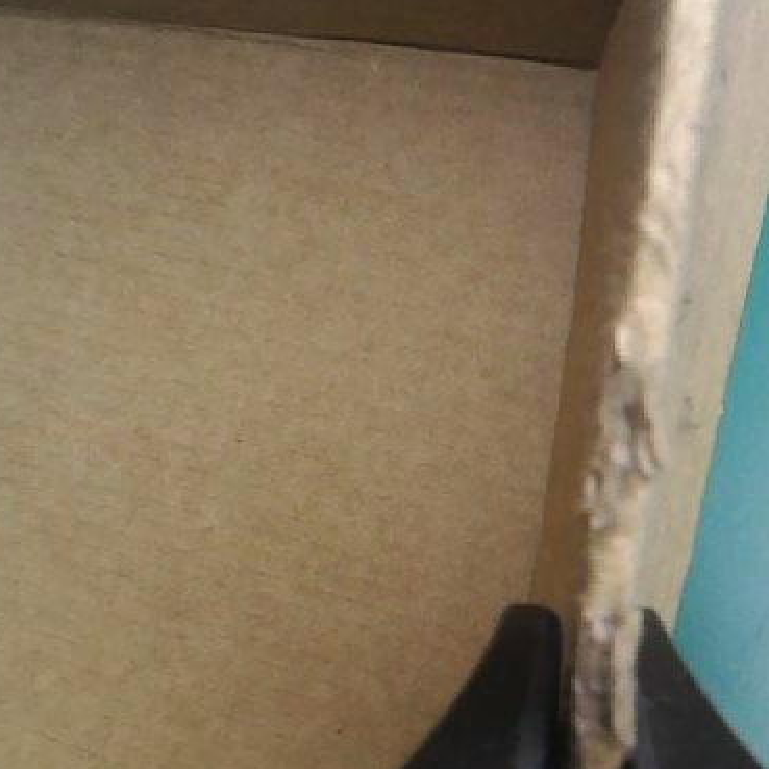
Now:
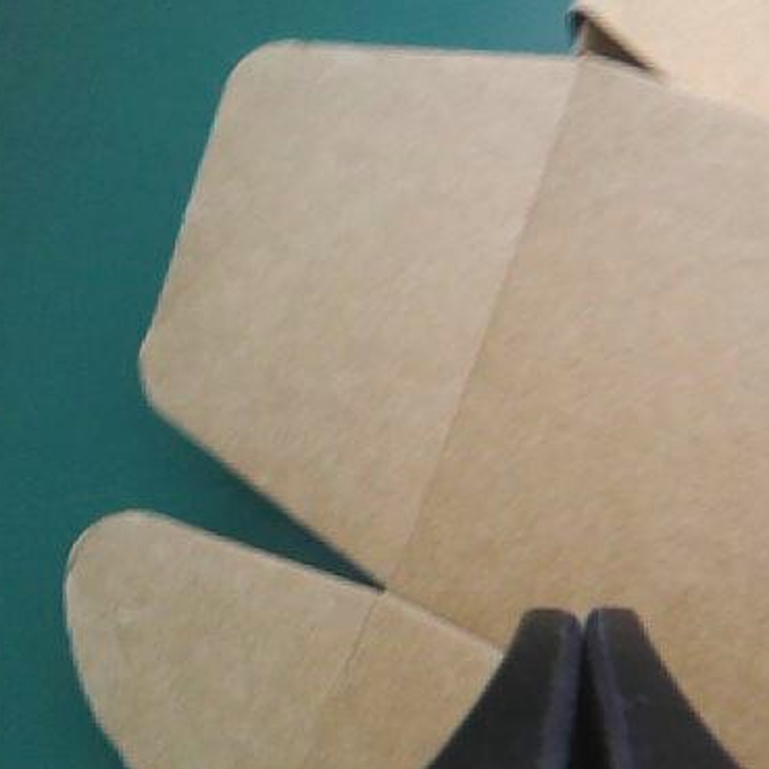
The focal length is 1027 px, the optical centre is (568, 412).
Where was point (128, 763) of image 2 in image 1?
out of view
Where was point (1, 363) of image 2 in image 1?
out of view
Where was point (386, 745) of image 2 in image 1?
out of view
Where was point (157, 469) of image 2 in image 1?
out of view
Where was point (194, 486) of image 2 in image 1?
out of view
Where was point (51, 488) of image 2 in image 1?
out of view
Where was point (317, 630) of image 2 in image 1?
out of view
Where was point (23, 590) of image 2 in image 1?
out of view
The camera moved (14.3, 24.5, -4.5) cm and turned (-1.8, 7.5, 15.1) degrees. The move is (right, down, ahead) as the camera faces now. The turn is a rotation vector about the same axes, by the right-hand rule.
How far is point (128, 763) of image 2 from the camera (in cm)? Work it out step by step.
Match in image 1: out of view, so can't triangulate
Depth ≈ 34.3 cm
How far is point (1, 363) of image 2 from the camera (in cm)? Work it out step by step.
Match in image 1: out of view, so can't triangulate
Depth ≈ 39.5 cm
